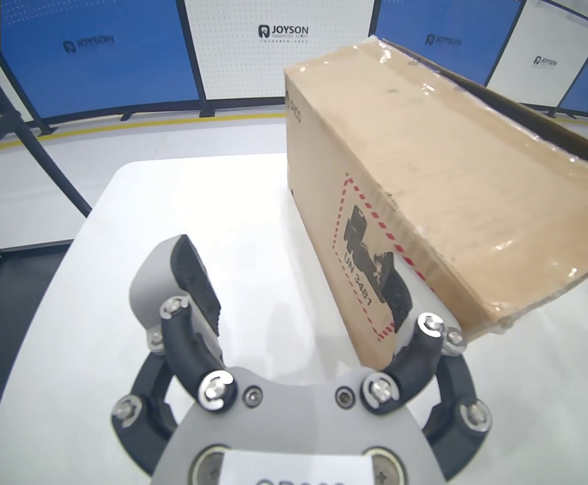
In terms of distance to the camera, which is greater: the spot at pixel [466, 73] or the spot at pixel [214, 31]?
the spot at pixel [466, 73]
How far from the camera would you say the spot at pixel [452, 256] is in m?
0.09 m
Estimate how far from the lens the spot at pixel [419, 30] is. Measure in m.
1.79 m
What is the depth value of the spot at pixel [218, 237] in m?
0.30 m
